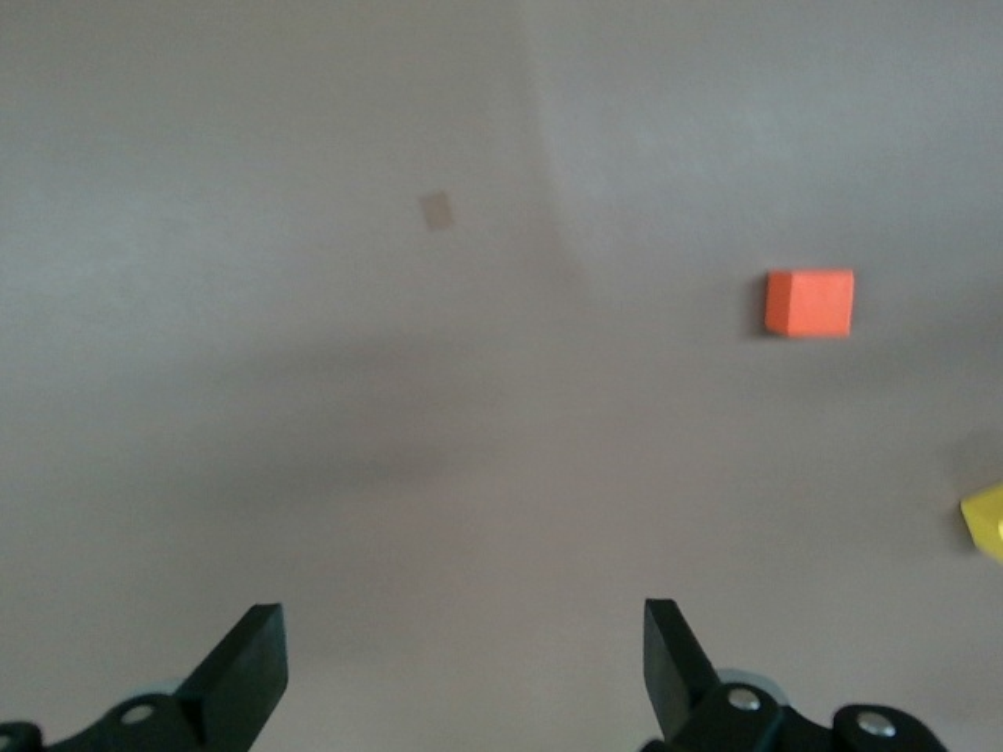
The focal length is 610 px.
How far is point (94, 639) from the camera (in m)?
0.615
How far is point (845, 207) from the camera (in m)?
0.502
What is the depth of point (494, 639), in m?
0.604
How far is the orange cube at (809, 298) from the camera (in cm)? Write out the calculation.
True size ~ 5.1 cm
Edges: (809, 270), (809, 336)
Size in pixels = 336 - 270 = 66 px
Distance = focal length * true size / size in pixels = 610 * 5.1 / 66 = 47.1 cm
